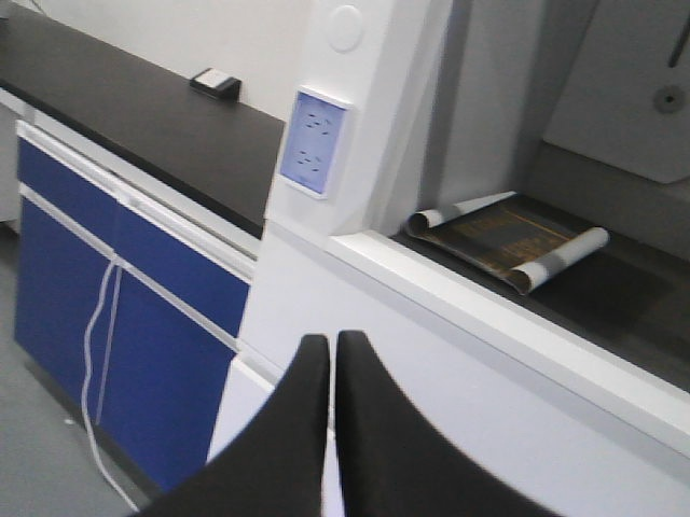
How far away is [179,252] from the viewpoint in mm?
964

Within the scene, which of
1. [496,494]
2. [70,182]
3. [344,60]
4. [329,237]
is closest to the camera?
[496,494]

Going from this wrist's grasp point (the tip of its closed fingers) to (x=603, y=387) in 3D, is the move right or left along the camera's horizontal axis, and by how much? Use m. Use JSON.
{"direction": "right", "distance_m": 0.238}

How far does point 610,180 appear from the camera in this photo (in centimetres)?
116.9

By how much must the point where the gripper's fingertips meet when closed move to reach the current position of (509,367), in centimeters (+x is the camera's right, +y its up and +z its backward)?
(17.1, -10.0, -40.4)

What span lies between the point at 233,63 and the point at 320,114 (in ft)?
4.326

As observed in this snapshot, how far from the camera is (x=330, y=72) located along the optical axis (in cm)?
57.8

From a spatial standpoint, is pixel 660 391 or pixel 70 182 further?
pixel 70 182

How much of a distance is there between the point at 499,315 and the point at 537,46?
1.877ft

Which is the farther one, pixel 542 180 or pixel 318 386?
pixel 542 180

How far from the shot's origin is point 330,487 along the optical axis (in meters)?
0.696

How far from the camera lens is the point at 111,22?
2.062 metres

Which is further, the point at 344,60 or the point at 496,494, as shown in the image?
the point at 344,60

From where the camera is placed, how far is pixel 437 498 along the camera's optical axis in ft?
0.199

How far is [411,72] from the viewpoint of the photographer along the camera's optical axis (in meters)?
0.585

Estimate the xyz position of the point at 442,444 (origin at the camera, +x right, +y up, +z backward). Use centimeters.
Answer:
(1.5, -2.9, -7.5)

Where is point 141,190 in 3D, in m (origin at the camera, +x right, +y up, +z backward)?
(-0.375, 0.088, -1.039)

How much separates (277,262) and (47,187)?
0.766 meters

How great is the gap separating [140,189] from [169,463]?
578 mm

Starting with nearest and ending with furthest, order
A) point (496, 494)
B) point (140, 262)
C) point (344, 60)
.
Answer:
point (496, 494) < point (344, 60) < point (140, 262)

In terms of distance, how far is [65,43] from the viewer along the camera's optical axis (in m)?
1.804

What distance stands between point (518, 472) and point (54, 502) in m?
1.029

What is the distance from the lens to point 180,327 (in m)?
1.009

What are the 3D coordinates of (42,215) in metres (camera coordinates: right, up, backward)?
(-0.671, 0.044, -1.230)

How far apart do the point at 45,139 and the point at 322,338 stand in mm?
1230

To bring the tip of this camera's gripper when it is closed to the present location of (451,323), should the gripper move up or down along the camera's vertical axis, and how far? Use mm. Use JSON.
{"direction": "down", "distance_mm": 62}

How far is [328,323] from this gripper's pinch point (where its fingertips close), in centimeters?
54.0
